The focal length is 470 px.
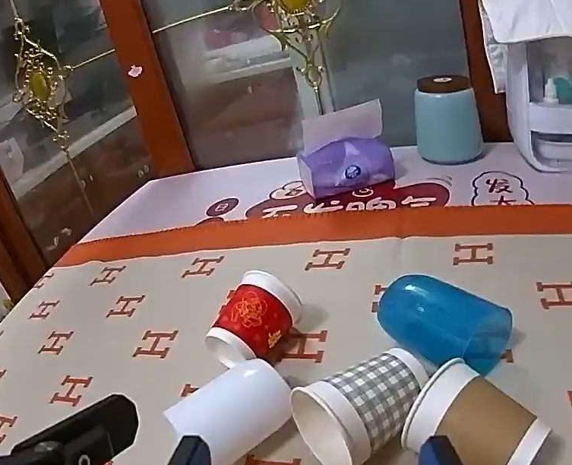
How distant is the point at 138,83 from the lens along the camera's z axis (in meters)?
0.927

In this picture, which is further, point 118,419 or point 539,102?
point 539,102

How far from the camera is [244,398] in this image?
325 mm

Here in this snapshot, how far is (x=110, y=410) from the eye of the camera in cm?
13.8

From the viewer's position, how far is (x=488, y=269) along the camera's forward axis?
46.6 cm

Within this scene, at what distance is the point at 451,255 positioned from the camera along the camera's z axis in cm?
50.1

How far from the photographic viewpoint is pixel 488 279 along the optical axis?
0.449m

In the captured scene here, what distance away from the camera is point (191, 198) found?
0.854 m

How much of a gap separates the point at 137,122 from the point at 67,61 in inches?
10.05

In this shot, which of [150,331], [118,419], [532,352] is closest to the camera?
[118,419]

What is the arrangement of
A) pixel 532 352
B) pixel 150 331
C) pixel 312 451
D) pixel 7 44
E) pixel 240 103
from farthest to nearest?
1. pixel 7 44
2. pixel 240 103
3. pixel 150 331
4. pixel 532 352
5. pixel 312 451

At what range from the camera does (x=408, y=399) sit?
29.4 centimetres

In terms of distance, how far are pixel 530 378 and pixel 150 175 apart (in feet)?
3.225

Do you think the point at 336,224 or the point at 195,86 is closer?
the point at 336,224

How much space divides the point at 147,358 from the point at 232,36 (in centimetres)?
65.2

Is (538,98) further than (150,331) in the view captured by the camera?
Yes

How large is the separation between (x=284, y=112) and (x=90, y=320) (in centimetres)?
55.8

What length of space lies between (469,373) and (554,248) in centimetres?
27.6

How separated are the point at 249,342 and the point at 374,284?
0.537 feet

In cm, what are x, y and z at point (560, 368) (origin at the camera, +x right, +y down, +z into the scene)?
(22.9, 10.4, 32.6)

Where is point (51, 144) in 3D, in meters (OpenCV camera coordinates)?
(-0.682, -0.283, 1.230)

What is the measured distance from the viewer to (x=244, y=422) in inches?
12.43

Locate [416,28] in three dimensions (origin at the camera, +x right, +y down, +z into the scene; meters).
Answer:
(0.227, -0.382, 0.772)
